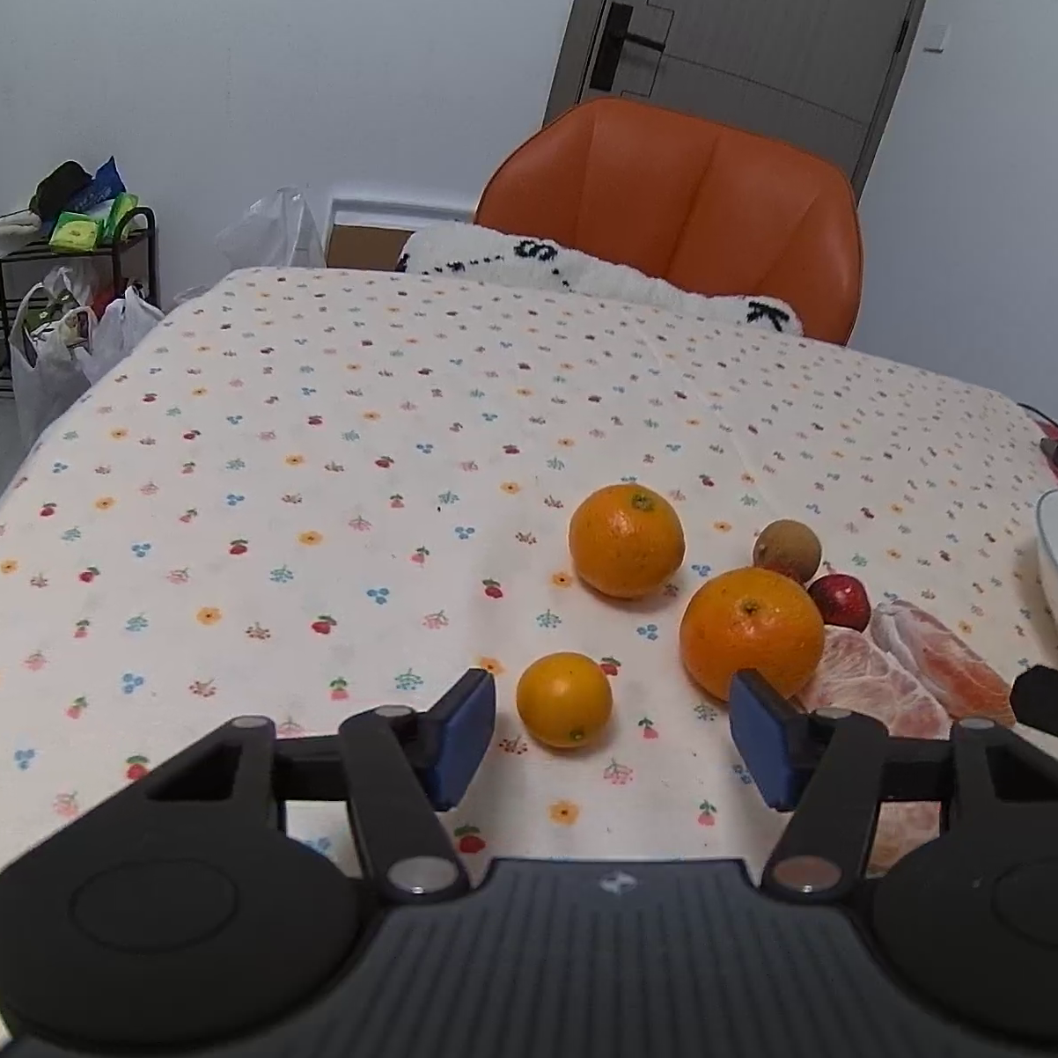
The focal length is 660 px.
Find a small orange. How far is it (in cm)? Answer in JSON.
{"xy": [565, 700], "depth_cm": 16.1}
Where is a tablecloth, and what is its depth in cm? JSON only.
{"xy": [271, 485], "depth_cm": 22.2}
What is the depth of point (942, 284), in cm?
128.9
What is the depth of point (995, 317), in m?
1.135
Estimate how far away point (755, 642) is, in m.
0.177
